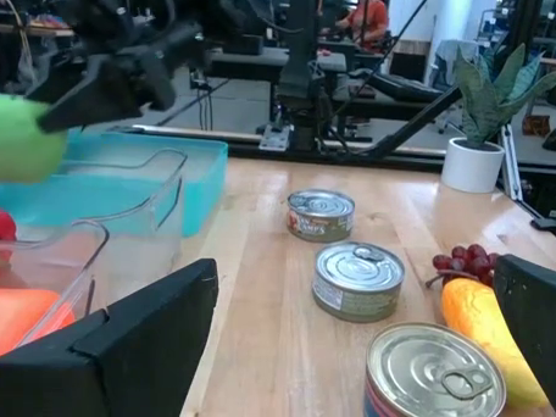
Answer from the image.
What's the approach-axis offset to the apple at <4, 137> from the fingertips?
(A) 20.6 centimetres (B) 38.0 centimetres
A
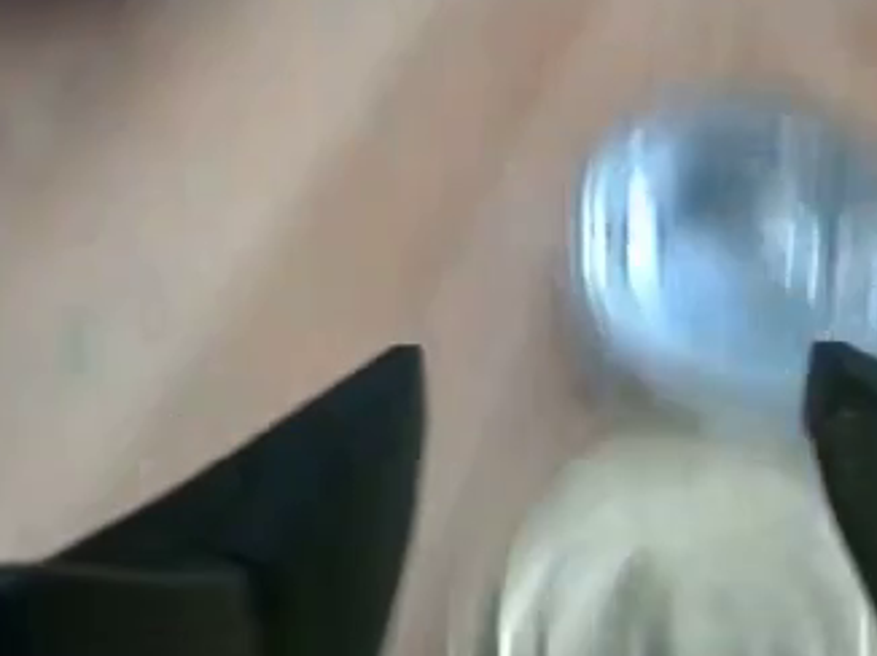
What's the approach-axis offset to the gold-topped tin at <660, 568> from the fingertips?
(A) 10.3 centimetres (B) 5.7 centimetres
B
